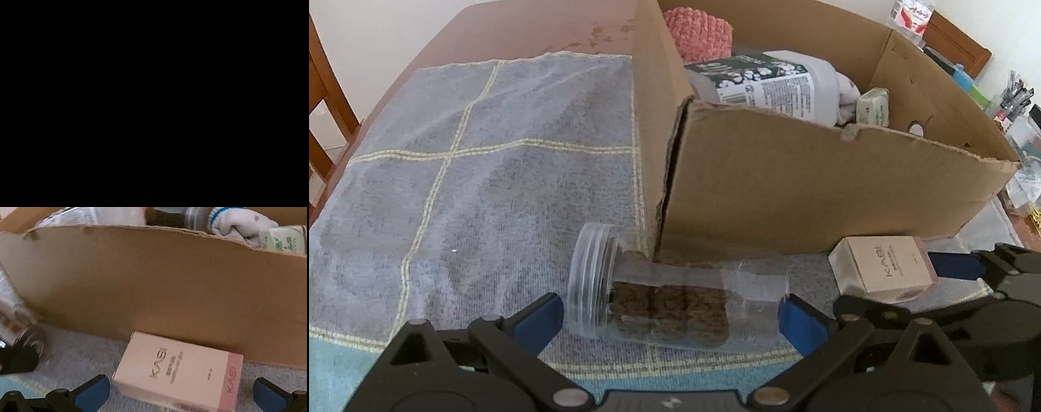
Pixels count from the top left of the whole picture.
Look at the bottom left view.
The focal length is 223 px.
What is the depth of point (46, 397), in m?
0.08
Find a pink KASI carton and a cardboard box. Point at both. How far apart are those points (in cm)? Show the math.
Pink KASI carton: at (181, 375), depth: about 13.4 cm
Cardboard box: at (190, 289), depth: about 10.8 cm
Gap in the image plane: about 4.9 cm
Depth gap = 13.4 - 10.8 = 2.6 cm
Distance = sqrt(gap in the image plane^2 + depth gap^2) = sqrt(4.9^2 + 2.6^2) = 5.5 cm
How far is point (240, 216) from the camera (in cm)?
22.1
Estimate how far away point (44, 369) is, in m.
0.16
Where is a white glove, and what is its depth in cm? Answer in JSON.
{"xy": [237, 224], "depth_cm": 22.0}
